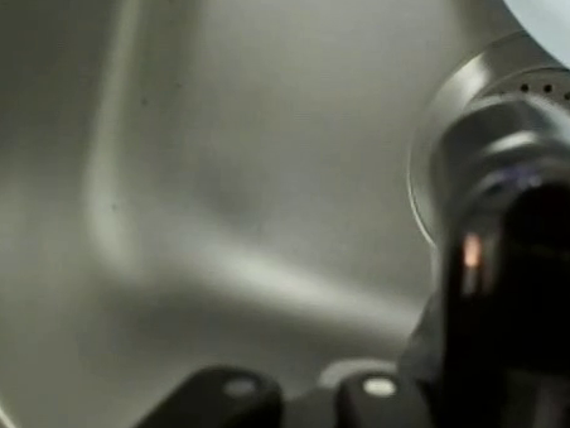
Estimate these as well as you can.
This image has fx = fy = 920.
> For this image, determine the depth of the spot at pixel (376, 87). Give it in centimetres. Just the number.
40.0
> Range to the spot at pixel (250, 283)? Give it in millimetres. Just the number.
415
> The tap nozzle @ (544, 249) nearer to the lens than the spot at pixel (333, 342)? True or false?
true
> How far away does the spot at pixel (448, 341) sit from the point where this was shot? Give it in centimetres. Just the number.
12.9
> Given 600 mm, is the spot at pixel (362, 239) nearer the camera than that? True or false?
true
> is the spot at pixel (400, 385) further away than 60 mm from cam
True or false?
true
